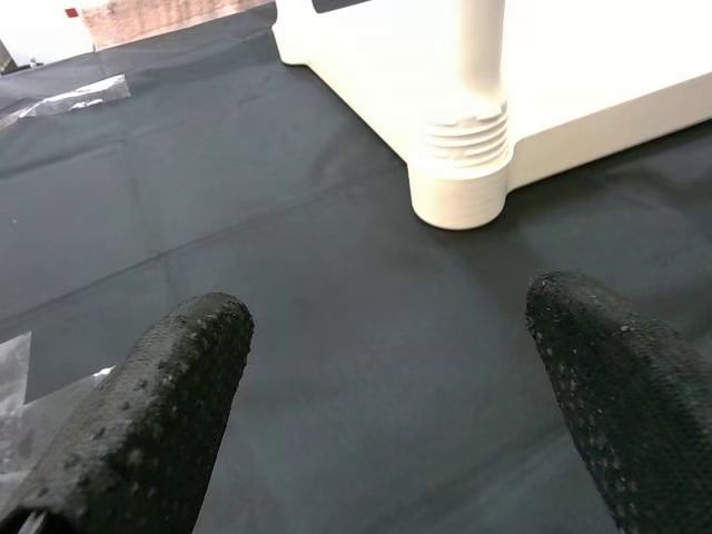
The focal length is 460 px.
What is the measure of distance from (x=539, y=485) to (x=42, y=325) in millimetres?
259

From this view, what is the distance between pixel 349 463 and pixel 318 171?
0.679 ft

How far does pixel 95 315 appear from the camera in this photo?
0.817 ft

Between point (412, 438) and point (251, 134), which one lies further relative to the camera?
point (251, 134)

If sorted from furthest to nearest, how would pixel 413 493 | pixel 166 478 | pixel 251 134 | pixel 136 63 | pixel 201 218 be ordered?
pixel 136 63
pixel 251 134
pixel 201 218
pixel 413 493
pixel 166 478

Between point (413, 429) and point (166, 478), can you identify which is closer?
point (166, 478)

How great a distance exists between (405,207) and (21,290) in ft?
0.781

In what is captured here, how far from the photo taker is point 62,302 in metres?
0.261

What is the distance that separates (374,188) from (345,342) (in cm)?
12.1

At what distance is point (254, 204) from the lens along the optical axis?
0.304 metres

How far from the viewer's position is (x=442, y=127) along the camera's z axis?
8.69 inches

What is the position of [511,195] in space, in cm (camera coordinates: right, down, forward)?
(8.9, -4.2, 26.9)

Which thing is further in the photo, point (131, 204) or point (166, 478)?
point (131, 204)

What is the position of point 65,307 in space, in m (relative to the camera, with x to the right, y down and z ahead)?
(-0.169, 0.024, 0.257)

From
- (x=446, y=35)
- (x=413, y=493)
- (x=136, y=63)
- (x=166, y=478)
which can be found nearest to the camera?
(x=166, y=478)

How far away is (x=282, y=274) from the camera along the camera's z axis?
25.1 centimetres

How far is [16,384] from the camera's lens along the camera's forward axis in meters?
0.223

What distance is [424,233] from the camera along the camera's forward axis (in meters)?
0.255

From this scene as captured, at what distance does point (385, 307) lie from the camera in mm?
223

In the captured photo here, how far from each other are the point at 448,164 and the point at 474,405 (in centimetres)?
12.0

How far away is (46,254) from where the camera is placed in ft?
0.975

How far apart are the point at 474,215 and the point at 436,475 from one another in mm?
137

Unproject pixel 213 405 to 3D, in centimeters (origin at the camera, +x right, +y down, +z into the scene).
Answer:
(-2.6, 2.4, 7.8)
